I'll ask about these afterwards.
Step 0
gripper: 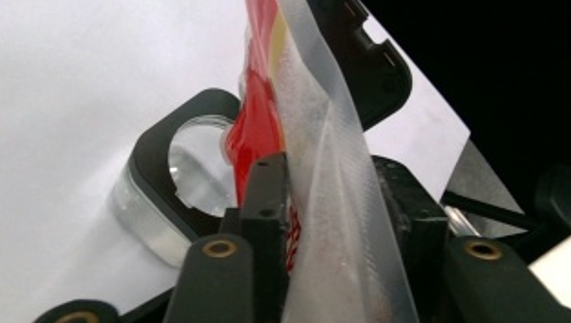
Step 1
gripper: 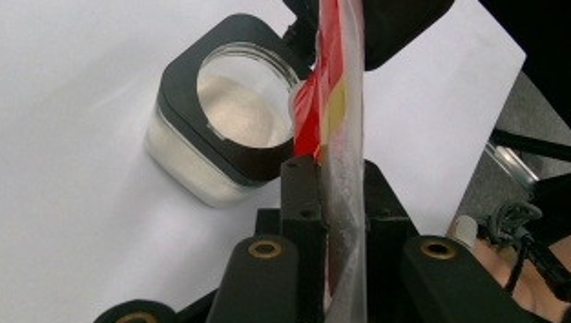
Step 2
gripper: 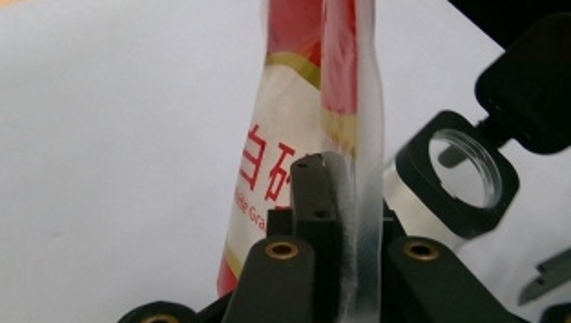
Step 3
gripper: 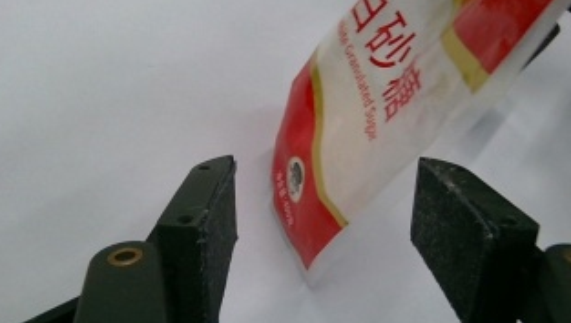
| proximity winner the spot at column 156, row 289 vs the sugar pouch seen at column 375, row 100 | spot at column 156, row 289 |
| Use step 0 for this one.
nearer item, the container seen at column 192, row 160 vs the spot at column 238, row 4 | container seen at column 192, row 160 |
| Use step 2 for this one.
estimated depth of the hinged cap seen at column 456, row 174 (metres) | 0.362 |
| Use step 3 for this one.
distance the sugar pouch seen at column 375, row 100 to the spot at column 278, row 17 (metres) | 0.195 |
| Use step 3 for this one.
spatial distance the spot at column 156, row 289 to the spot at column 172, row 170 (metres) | 0.164 |
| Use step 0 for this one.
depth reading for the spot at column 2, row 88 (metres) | 0.240 |
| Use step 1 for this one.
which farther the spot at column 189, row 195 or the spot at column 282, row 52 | spot at column 189, row 195 |
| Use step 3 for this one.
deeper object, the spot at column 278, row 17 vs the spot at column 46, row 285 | spot at column 278, row 17 |
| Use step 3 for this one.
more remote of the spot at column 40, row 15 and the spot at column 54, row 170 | spot at column 40, row 15 |
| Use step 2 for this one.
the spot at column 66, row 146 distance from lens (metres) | 0.251 |
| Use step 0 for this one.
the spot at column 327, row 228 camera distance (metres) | 0.085 |
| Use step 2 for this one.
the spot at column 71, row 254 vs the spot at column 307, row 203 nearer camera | spot at column 307, row 203 |
